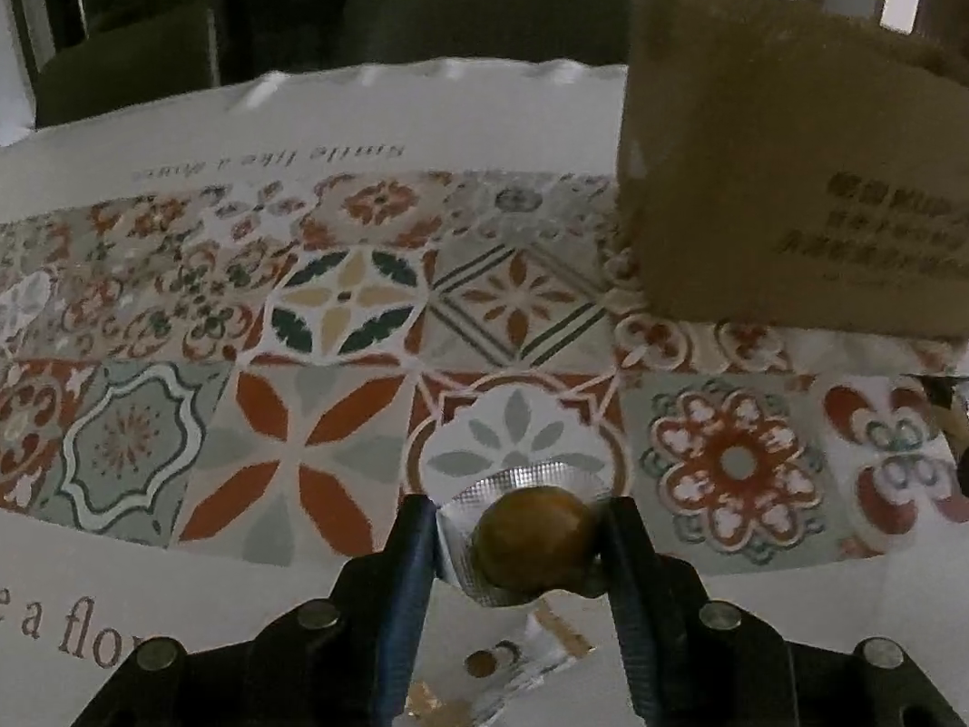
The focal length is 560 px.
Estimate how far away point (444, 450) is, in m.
0.215
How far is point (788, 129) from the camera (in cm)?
18.4
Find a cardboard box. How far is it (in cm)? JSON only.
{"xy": [814, 170], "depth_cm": 19.6}
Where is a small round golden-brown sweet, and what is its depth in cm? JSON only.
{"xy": [536, 534], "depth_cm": 11.0}
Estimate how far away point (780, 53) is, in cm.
16.2
